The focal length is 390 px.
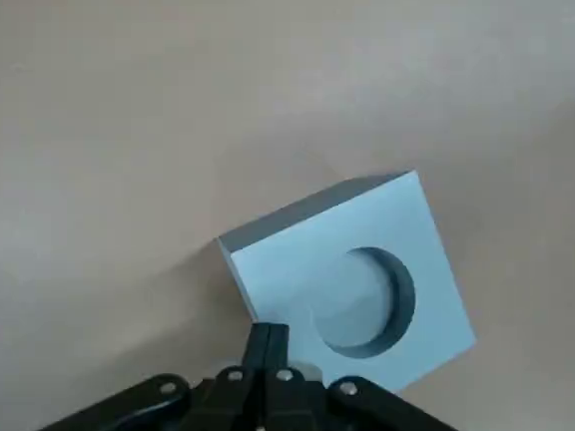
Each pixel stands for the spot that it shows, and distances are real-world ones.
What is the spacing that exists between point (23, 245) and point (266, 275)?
0.138 metres

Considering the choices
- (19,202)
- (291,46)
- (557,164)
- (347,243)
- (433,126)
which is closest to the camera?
(347,243)

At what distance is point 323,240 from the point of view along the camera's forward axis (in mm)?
161

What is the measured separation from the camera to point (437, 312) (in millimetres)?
175

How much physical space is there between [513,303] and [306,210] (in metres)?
0.189

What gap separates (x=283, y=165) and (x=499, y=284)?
176 millimetres

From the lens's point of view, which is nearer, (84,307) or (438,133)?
(84,307)

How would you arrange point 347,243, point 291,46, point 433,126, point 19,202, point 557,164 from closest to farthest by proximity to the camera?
point 347,243, point 19,202, point 291,46, point 433,126, point 557,164

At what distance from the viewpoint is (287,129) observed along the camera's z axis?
23.1 centimetres

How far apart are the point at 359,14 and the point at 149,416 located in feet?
0.778

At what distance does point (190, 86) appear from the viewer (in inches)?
8.55

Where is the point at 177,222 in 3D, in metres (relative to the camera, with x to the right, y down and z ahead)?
(-0.062, 0.004, 0.220)

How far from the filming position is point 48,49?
0.201 meters

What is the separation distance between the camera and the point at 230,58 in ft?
0.725

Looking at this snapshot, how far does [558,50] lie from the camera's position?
0.270 m

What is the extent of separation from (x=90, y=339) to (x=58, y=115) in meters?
0.122

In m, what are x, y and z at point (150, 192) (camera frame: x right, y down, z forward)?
(-0.076, -0.013, 0.215)

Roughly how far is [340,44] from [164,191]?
137mm

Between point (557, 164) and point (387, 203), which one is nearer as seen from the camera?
point (387, 203)

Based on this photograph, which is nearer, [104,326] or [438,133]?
[104,326]

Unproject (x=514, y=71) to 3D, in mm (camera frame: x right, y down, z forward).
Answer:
(156, -99, 263)

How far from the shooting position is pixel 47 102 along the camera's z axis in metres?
0.202

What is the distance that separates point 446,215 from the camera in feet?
0.844
